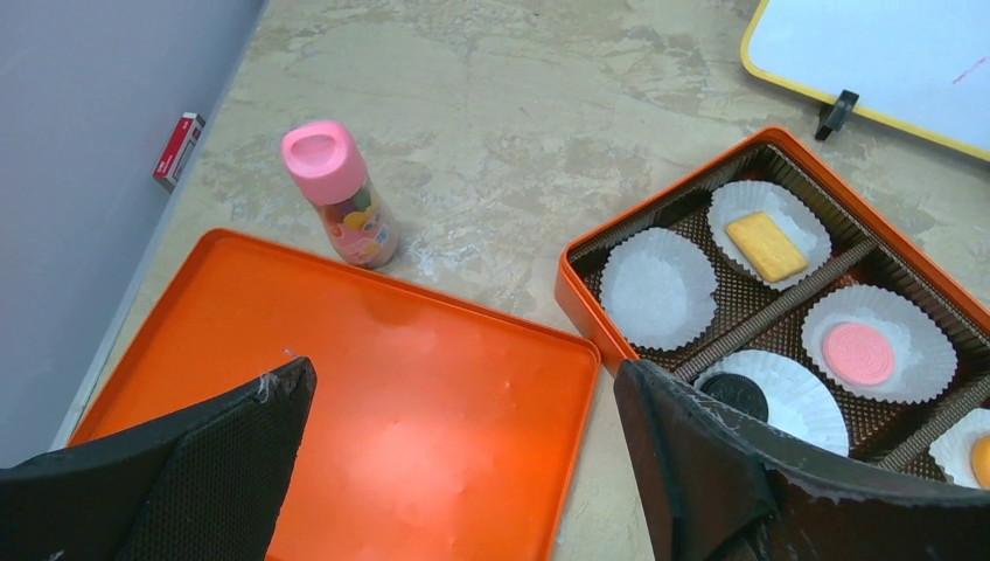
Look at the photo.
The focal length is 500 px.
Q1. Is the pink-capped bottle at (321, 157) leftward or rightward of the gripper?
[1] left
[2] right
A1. 1

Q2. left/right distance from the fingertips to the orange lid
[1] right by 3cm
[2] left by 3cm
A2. 2

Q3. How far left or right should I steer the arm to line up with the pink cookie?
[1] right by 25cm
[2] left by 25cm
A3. 1

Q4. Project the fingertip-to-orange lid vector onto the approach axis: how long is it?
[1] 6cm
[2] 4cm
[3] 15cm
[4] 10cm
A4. 1

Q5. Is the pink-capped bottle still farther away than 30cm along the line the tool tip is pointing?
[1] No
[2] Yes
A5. 1

